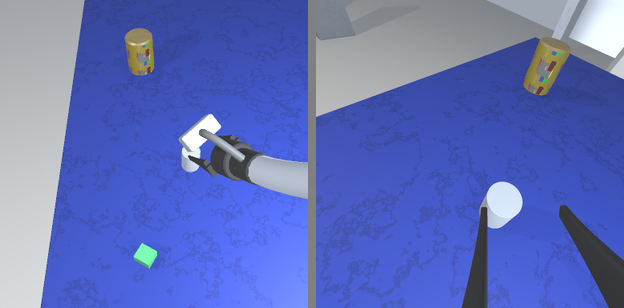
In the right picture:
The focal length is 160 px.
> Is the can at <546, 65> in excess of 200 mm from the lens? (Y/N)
Y
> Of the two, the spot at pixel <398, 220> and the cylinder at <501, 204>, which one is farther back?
the spot at pixel <398, 220>
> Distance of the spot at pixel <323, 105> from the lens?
About 1286 mm from the camera.
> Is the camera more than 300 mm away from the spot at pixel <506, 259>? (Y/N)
N
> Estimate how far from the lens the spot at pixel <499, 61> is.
The camera is 488 mm from the spot at pixel <499, 61>.
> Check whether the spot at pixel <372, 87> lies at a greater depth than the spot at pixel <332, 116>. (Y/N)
Y
